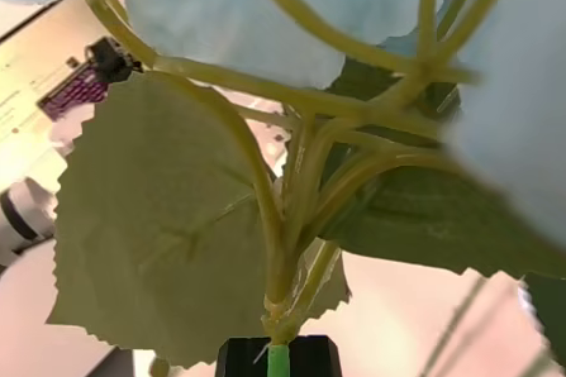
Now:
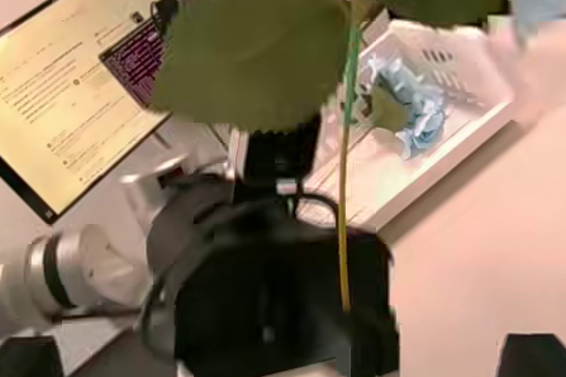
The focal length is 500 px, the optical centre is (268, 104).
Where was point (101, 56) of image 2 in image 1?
[39, 103]
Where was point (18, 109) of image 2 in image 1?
out of view
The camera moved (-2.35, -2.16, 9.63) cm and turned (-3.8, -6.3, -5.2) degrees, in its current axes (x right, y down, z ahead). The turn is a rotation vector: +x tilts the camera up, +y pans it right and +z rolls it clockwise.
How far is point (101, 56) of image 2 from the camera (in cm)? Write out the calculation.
Same point in image 1: (39, 103)
Lens distortion: small
Without the rotation = (39, 103) rotated by (3.8, 6.3, 5.2) degrees = (104, 53)
Parallax in x = 104 - 101 = 3 px, too small to triangulate
Depth ≈ 192.3 cm
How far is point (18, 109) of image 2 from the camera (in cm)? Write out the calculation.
Same point in image 1: out of view, so can't triangulate
Depth ≈ 174.3 cm
